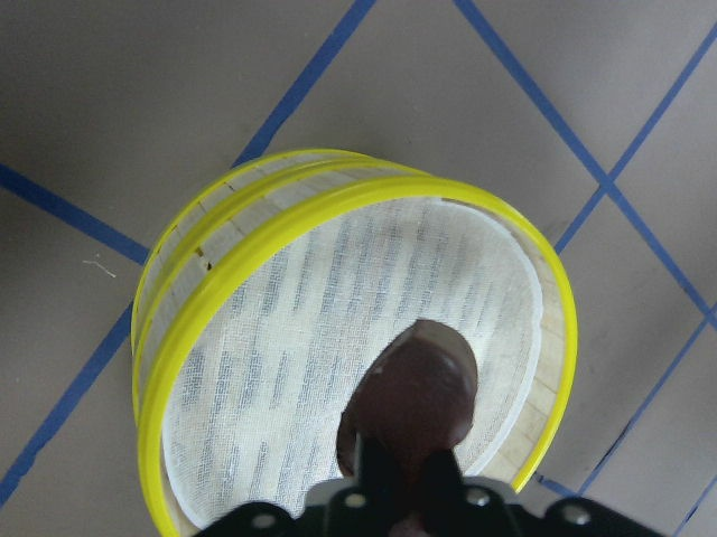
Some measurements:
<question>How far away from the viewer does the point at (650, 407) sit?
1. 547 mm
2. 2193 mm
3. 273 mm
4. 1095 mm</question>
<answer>1</answer>
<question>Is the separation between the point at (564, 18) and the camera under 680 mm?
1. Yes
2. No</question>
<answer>1</answer>
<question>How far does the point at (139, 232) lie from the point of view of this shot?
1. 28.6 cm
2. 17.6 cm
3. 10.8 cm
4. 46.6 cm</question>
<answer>1</answer>
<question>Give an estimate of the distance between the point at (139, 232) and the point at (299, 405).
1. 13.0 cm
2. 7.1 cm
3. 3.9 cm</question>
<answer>1</answer>
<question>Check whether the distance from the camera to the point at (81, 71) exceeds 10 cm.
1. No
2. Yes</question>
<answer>2</answer>
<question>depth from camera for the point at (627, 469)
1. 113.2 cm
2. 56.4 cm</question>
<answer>2</answer>
